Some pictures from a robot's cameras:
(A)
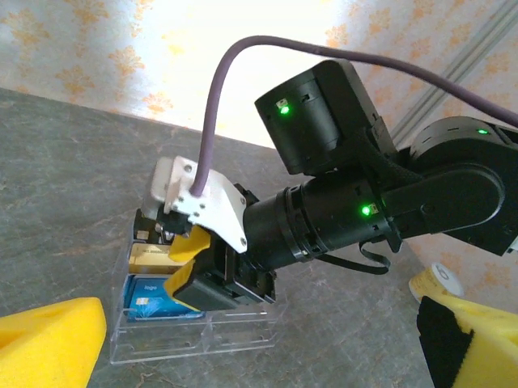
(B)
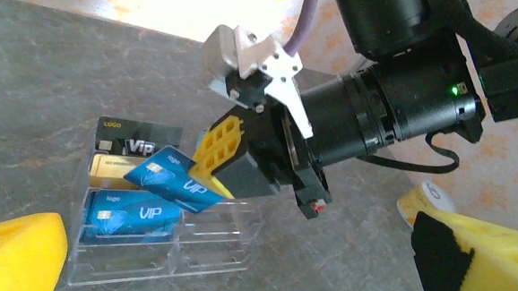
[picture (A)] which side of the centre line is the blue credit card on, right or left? Left
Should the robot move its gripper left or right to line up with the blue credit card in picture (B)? Left
